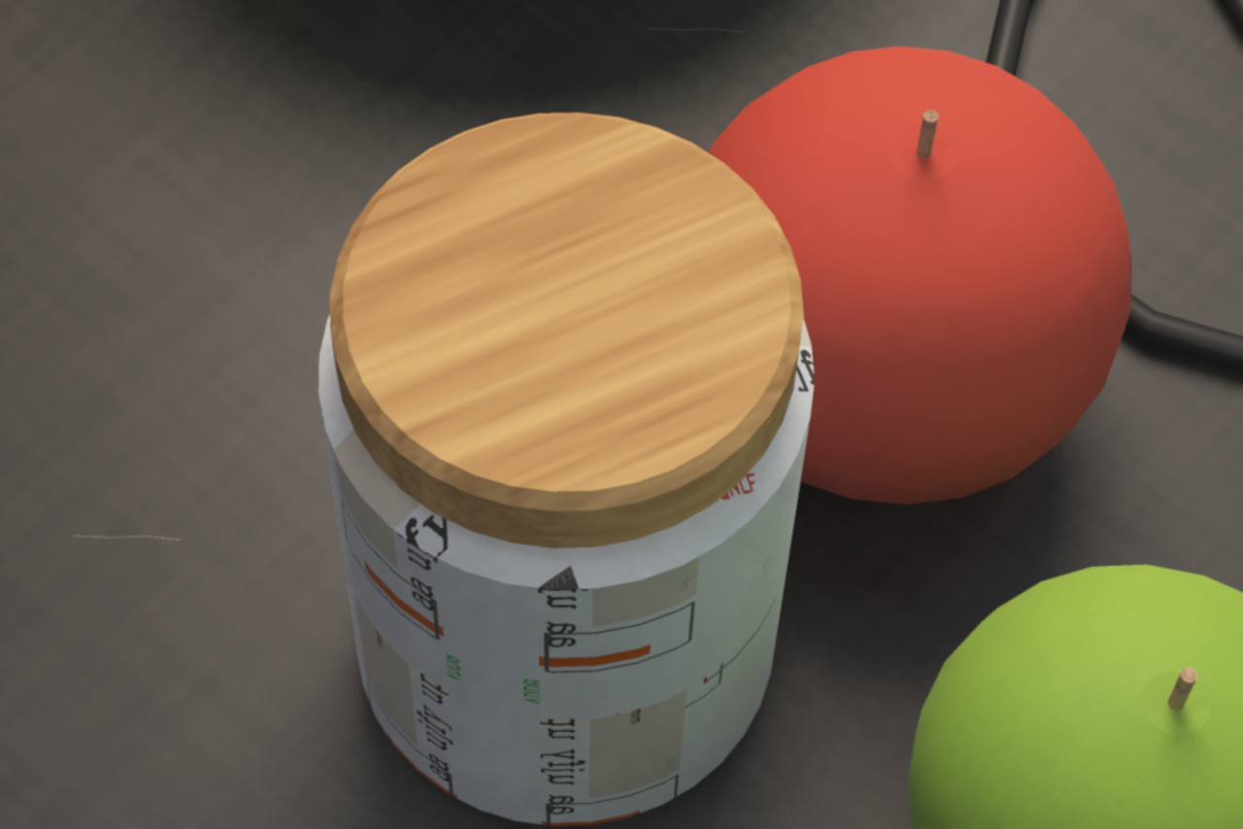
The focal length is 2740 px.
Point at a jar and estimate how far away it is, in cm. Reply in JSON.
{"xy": [565, 460], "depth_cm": 38.0}
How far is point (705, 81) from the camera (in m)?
0.558
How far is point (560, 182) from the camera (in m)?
0.404
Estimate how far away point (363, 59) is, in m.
0.559
